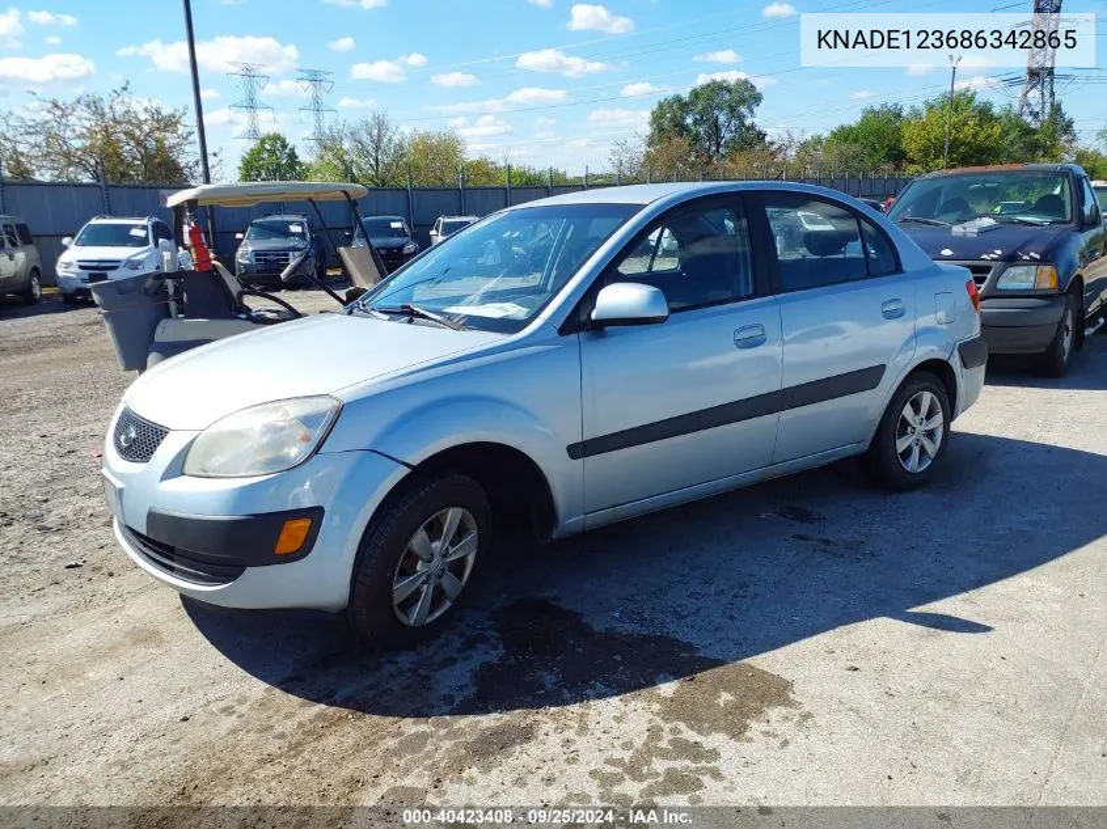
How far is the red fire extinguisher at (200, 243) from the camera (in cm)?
606.6
